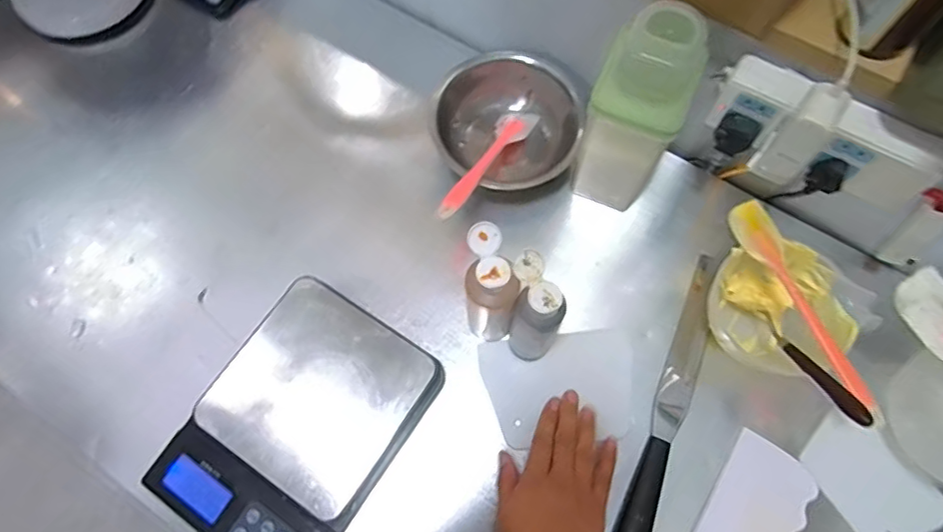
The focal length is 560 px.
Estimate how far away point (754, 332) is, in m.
0.496
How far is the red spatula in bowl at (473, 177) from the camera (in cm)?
57.9
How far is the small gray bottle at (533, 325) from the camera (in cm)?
49.9
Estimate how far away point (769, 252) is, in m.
0.486
